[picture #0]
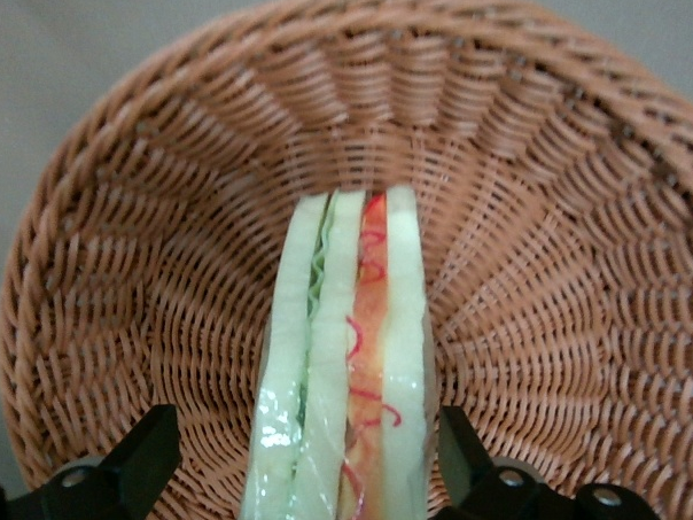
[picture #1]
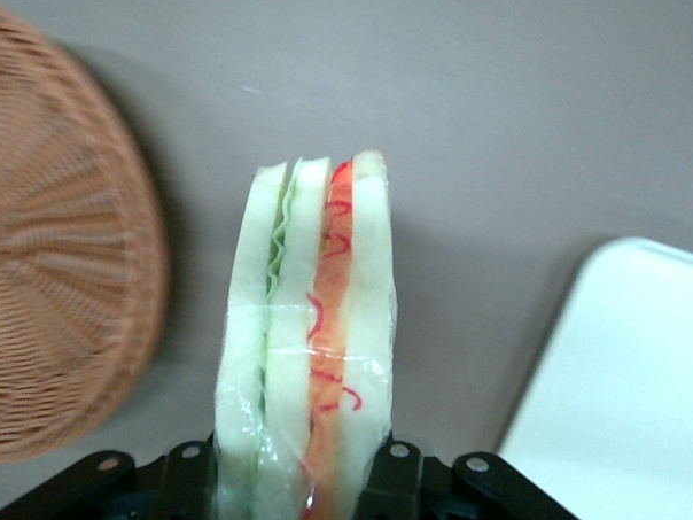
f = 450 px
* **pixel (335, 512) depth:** 0.105 metres
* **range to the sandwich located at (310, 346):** 0.118 metres
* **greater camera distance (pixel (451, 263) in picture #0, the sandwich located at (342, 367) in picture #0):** pixel (451, 263) in picture #0
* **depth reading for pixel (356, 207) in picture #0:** 0.169 metres
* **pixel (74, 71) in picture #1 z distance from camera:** 0.235 metres
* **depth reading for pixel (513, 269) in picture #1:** 0.303 metres
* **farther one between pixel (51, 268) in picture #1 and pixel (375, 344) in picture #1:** pixel (51, 268) in picture #1
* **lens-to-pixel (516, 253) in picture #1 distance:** 0.300 metres
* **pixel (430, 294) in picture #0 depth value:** 0.195 metres
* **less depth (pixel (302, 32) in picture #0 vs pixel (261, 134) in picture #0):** pixel (302, 32) in picture #0
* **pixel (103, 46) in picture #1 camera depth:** 0.282 metres
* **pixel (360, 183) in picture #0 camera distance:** 0.186 metres
